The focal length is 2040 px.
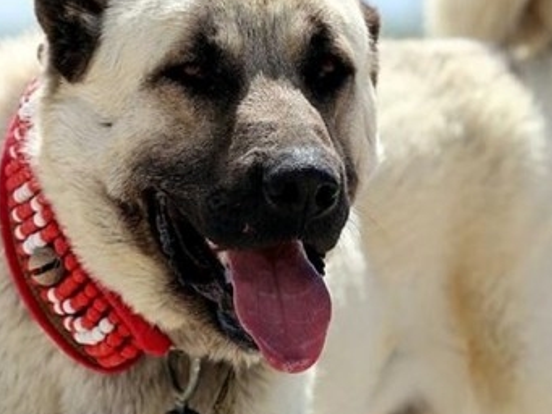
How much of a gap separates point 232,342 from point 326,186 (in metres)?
0.36

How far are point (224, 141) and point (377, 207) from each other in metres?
1.05

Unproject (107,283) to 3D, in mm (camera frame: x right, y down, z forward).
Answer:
(-273, 125, 3304)

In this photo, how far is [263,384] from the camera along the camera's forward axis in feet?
11.1

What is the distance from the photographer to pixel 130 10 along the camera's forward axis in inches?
128

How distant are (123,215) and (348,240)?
64cm

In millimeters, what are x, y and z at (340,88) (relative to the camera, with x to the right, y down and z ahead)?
(105, -194, 3325)

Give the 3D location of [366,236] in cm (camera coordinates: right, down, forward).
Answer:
(18, 6, 409)

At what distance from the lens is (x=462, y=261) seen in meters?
4.28

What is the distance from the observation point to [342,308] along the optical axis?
12.7 feet

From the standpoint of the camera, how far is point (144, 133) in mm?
3177

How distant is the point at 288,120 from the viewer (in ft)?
10.2

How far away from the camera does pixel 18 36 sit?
3.80m

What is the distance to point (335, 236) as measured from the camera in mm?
3116

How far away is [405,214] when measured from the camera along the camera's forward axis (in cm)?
416

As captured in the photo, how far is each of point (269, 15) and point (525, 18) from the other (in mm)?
1603

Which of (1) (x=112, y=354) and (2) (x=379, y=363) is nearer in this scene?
(1) (x=112, y=354)

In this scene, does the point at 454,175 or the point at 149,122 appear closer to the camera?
the point at 149,122

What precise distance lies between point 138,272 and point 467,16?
1.69m

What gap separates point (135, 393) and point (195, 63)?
561 millimetres
